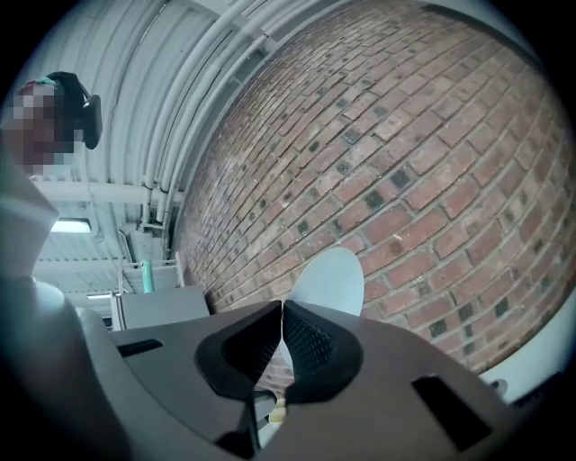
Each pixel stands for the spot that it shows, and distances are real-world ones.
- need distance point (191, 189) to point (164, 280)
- 1023mm
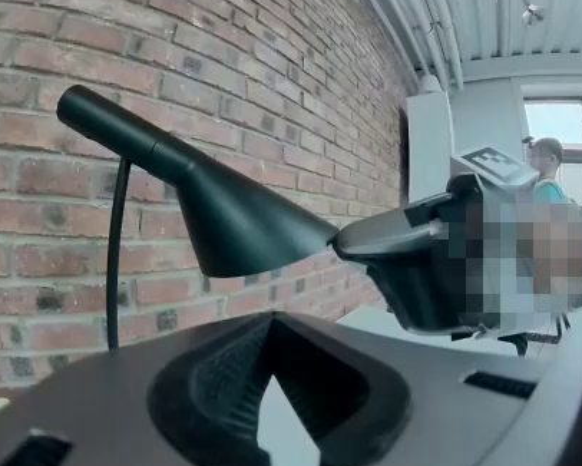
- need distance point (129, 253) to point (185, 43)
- 386mm
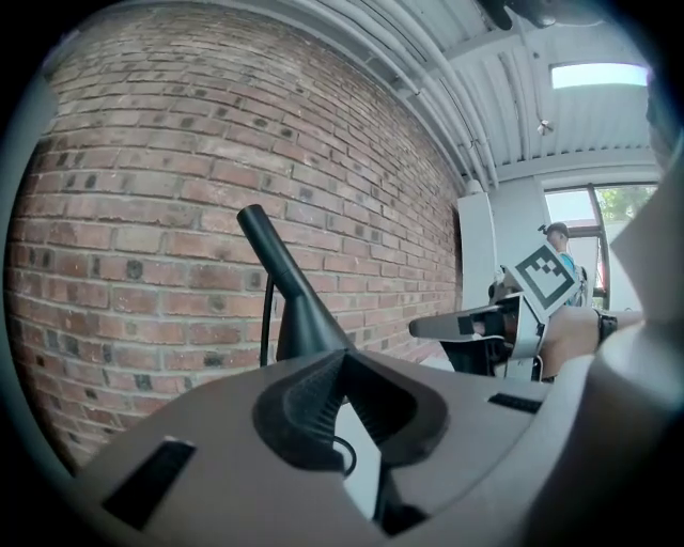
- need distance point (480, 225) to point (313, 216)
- 1331mm
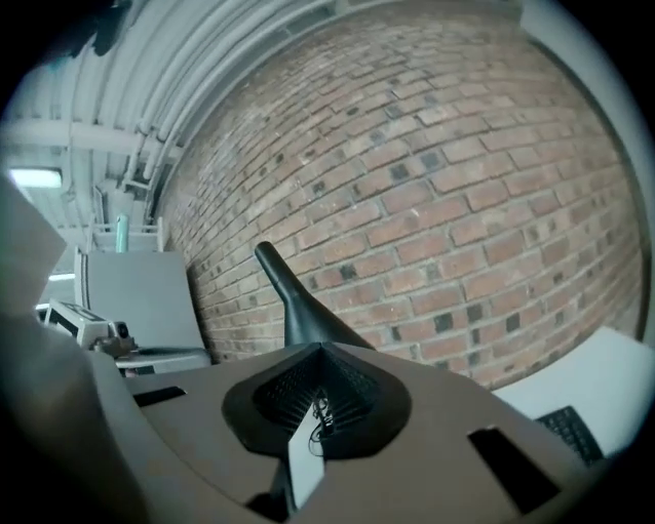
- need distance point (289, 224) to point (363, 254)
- 233mm
